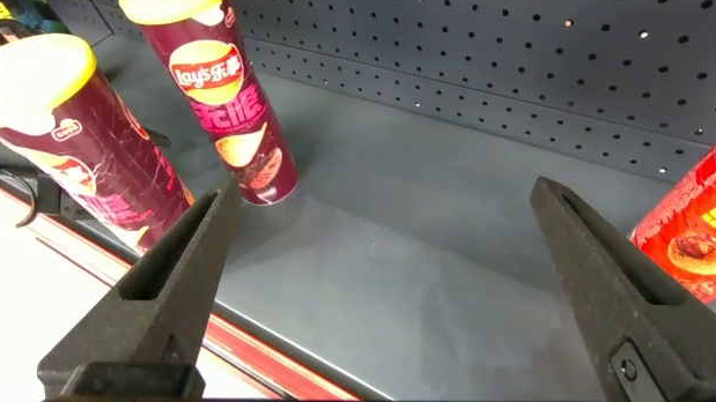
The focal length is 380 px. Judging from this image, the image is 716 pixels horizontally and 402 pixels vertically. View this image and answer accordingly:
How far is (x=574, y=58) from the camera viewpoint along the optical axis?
316 mm

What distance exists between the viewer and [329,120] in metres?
0.447

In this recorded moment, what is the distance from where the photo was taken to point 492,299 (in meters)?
0.305

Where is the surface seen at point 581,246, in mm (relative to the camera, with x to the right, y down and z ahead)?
(55, 11, 95)

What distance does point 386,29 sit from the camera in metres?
0.378

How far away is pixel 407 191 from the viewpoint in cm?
37.6

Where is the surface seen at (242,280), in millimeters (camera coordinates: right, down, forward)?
(-103, 71, 335)

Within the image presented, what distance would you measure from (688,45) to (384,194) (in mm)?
256

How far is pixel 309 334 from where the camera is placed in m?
0.302

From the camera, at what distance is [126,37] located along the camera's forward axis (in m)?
0.617

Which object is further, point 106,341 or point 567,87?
point 567,87

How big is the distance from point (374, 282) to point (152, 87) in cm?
43.6

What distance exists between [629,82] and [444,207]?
179 mm

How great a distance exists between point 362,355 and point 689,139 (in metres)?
0.325

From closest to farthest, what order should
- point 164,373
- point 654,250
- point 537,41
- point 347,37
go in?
point 164,373, point 654,250, point 537,41, point 347,37

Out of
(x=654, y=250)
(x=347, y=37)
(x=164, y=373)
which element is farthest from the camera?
(x=347, y=37)

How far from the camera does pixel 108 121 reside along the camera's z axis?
216 mm

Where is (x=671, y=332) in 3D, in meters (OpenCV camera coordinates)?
(0.056, 0.023, 0.068)

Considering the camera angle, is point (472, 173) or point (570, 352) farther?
point (472, 173)

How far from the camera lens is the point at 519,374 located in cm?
27.1

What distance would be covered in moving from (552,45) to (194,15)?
274 millimetres

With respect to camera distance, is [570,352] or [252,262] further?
[252,262]

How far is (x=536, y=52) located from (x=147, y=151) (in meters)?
0.317
